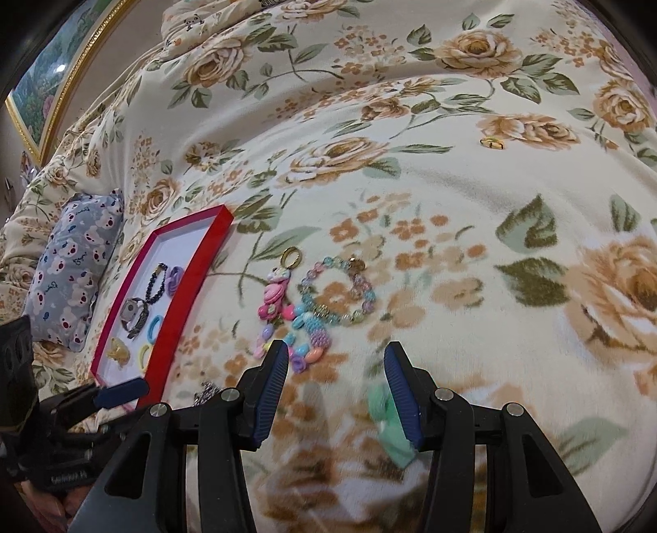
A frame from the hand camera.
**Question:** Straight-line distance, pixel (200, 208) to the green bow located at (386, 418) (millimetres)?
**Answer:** 484 mm

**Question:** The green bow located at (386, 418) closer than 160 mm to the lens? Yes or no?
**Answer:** Yes

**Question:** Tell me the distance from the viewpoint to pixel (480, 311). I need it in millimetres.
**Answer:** 131 mm

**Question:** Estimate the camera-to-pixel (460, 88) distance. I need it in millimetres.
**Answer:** 311 mm

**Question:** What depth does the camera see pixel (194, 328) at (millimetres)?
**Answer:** 231 mm

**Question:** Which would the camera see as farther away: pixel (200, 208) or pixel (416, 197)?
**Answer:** Pixel (200, 208)

